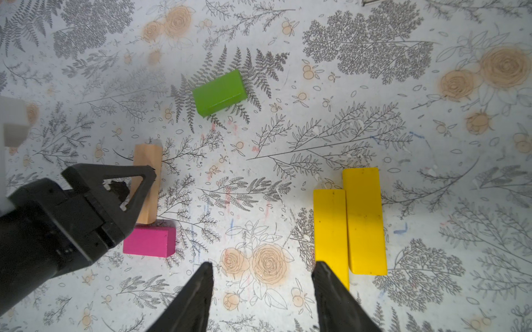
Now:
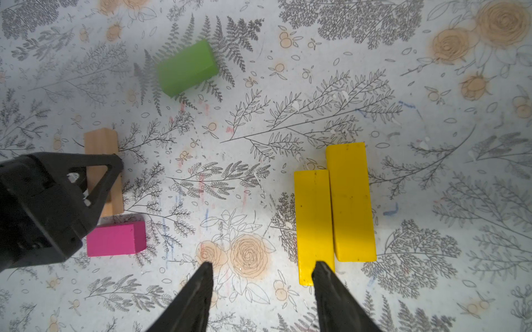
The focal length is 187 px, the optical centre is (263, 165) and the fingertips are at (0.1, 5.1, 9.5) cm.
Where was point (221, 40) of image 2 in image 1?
[250, 69]
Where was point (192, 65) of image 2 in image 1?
[225, 91]
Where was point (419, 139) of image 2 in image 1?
[428, 166]
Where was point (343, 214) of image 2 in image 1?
[358, 230]
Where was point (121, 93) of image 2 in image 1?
[158, 110]
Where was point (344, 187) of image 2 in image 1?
[359, 206]
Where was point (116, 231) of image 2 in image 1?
[149, 235]
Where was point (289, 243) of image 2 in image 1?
[307, 254]
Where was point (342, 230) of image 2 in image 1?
[356, 245]
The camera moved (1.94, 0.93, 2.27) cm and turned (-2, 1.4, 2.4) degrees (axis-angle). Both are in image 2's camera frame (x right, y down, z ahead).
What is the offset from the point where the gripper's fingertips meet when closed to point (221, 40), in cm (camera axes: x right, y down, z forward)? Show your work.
Same point in image 1: (250, 69)
Lens distortion: small
Without the rotation = (250, 69) rotated by (2, -1.4, -2.4) degrees = (241, 61)
Disparity in y = 61 - 40 = 21 px
Pixels from centre = 61 - 165 = -104 px
Depth = (focal length * move down - pixels from centre * move ahead) / disparity = (187 * 0.93 - (-104) * 2.27) / 21 = (173.91 - (-236.08)) / 21 = 409.99 / 21 = 19.5 cm
Right of the camera ≈ -4.4 cm
Down from the camera ≈ -12.2 cm
From the fingertips = (right, down, depth) - fingertips = (-4.4, -12.2, 19.5) - (0.1, 5.1, 9.5) = (-4.5, -17.3, 10.0) cm
Between the fingers? no
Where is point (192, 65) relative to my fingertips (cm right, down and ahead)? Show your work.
Same point in image 1: (225, 91)
Lens distortion: small
Without the rotation = (225, 91) rotated by (2, -1.4, -2.4) degrees = (216, 85)
Disparity in x = 216 - 192 = 24 px
Pixels from centre = 216 - 263 = -47 px
Depth = (focal length * move right - pixels from centre * move ahead) / disparity = (187 * 1.94 - (-47) * 2.27) / 24 = (362.78 - (-106.69)) / 24 = 469.47 / 24 = 19.6 cm
Right of the camera ≈ -7.5 cm
Down from the camera ≈ -9.8 cm
From the fingertips = (right, down, depth) - fingertips = (-7.5, -9.8, 19.6) - (0.1, 5.1, 9.5) = (-7.6, -14.9, 10.1) cm
Between the fingers? no
